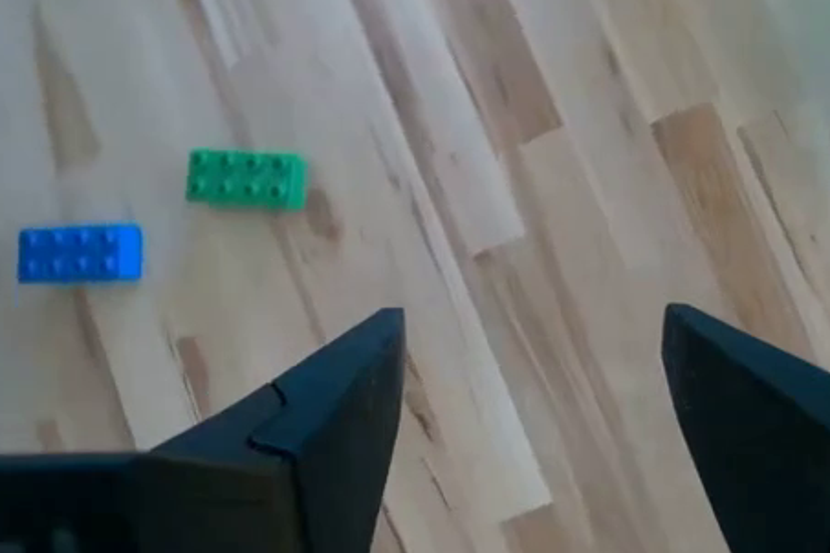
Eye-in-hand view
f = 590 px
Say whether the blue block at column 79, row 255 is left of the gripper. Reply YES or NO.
YES
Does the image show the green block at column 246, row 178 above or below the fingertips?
Above
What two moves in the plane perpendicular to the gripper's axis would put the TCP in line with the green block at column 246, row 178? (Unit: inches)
5.9 inches left, 1.5 inches down
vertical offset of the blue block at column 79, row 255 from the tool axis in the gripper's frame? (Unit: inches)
3.1 inches down
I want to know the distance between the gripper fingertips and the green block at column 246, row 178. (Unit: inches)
About 11.0 inches
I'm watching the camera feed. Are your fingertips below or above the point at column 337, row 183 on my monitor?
Below
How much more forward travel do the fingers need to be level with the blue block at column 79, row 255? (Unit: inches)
About 8.6 inches
